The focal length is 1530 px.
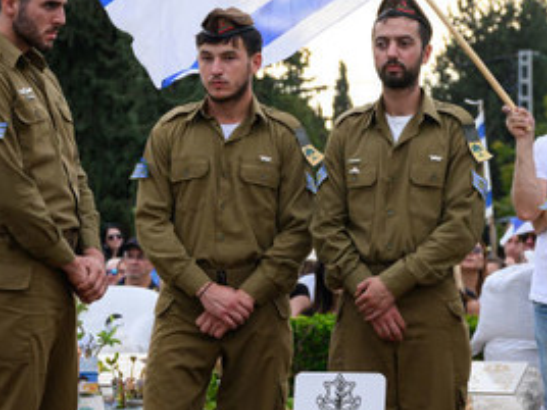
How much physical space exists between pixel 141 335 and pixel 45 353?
17.3ft

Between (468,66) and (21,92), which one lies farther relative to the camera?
(468,66)

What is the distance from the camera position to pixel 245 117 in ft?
20.8

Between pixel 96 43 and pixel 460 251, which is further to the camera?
pixel 96 43

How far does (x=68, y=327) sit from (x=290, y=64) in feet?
78.5

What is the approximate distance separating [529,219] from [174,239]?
212 cm

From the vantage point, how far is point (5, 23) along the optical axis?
5718 millimetres

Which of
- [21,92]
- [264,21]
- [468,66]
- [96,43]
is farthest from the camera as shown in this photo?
[468,66]

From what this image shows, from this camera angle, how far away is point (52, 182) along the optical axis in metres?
5.61

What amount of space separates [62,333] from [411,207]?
1587mm

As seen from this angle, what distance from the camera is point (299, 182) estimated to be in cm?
634

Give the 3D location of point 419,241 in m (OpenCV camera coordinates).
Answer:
(0.59, 0.15, 6.32)

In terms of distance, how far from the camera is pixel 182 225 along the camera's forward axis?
248 inches

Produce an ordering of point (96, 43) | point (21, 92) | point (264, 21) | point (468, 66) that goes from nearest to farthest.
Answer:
point (21, 92)
point (264, 21)
point (96, 43)
point (468, 66)

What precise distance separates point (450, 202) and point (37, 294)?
1837 millimetres

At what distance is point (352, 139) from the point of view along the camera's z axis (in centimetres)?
652

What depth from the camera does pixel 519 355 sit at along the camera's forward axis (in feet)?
28.8

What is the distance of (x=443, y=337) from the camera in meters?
6.29

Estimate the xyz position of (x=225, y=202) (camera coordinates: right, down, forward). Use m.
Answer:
(-0.20, -0.01, 6.24)

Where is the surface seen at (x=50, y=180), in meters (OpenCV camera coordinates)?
(-0.83, -0.09, 5.61)

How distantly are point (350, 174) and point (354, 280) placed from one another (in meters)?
0.47

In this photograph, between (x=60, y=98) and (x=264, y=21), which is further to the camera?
(x=264, y=21)

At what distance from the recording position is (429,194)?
6.37 meters
